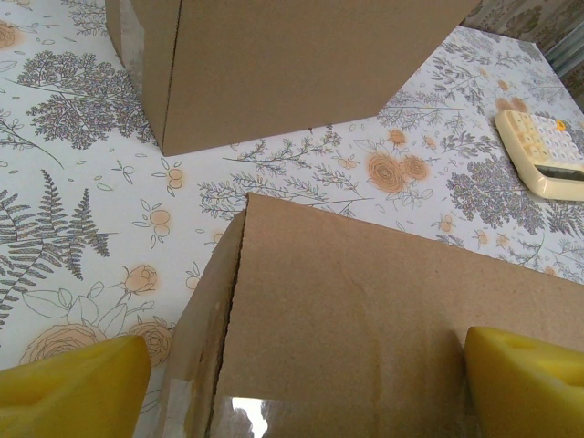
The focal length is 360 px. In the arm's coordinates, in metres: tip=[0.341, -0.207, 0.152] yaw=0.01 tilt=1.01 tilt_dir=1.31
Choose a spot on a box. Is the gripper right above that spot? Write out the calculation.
Box: at (325, 321)
Going straight down, the gripper lands at: (301, 349)
Offset right in the image ≈ -0.003 m
Offset up in the image ≈ 0.003 m
Image right, in the arm's axes = (cos(yaw), sin(yaw)) = (cos(0.01), sin(0.01)) = (1.000, 0.010)
Image up, in the arm's axes = (-sin(yaw), cos(yaw)) = (-0.010, 1.000)
Move = offset right × image right + offset up × image up = -0.003 × (1.000, 0.010) + 0.003 × (-0.010, 1.000) = (-0.003, 0.003) m
Target = tip + move = (0.341, -0.207) + (-0.003, 0.003) = (0.338, -0.204) m
Length of the move = √((-0.003)² + 0.003²) = 0.004 m
Lined up (within 0.02 m)? 0.004 < 0.02, so yes
